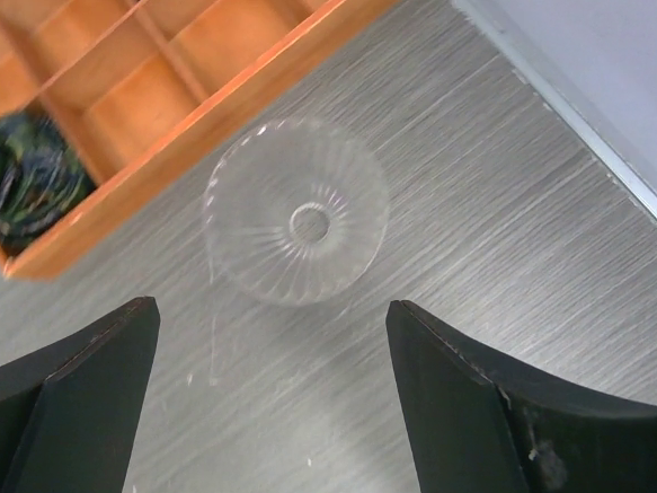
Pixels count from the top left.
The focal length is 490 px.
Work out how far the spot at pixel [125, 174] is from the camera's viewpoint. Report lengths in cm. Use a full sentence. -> Measured from the camera, the spot at pixel [125, 174] is 29.2 cm away.
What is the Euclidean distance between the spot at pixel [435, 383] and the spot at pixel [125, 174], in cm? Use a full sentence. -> Measured point to point, the spot at pixel [435, 383] and the spot at pixel [125, 174] are 24.8 cm apart.
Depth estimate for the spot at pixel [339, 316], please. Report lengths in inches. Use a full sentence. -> From the lens, the spot at pixel [339, 316] is about 12.6 in away.
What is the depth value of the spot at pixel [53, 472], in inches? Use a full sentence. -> The depth of the spot at pixel [53, 472] is 3.1 in.
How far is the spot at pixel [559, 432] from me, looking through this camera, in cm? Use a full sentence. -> Looking through the camera, the spot at pixel [559, 432] is about 6.3 cm away.
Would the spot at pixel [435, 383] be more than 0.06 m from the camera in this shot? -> yes
